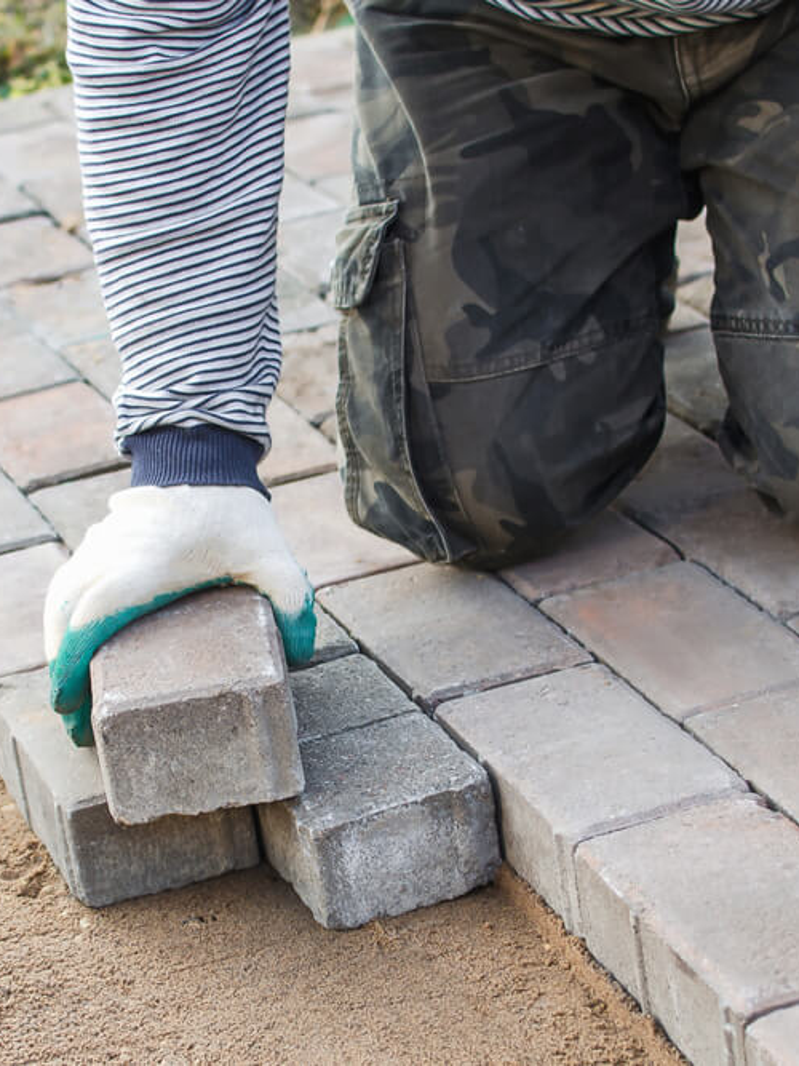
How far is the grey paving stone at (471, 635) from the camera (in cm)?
226.8
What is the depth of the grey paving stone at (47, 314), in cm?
330.3
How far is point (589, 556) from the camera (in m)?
2.41
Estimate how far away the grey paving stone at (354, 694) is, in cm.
213.7
